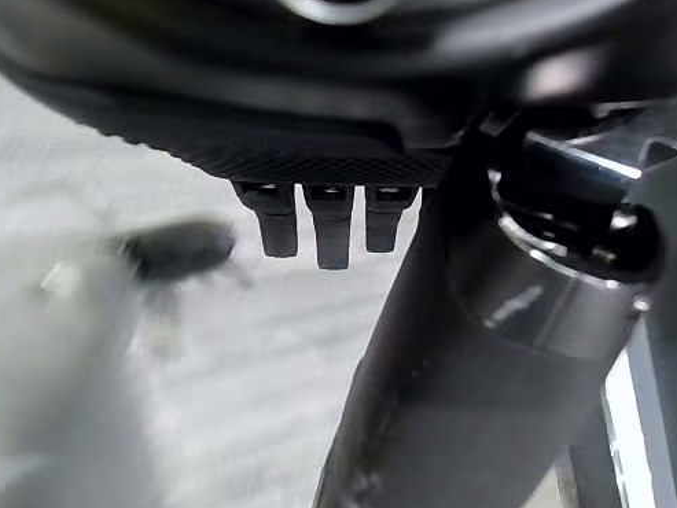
Please report the distance between the lens and the spot at 418,361. Round it.
Answer: 3in.
How far back from the lens is the spot at 4,88? Round it.
Answer: 20in.
Depth reading at the spot at 383,213? Round it.
Answer: 6in.
is the camera less than 3in away from the spot at 495,184
Answer: Yep.
Is the spot at 552,367 nearer to the point the photo was taken from than the spot at 206,265?
Answer: Yep.
Can you tell how far the spot at 55,221 is from the camera? Round it.
Answer: 20in.
Please determine how far apart the spot at 495,184 and the spot at 383,213 are. Round it.
Answer: 3in.
The spot at 206,265 to the spot at 552,367, how far? Round it.
Answer: 21in.
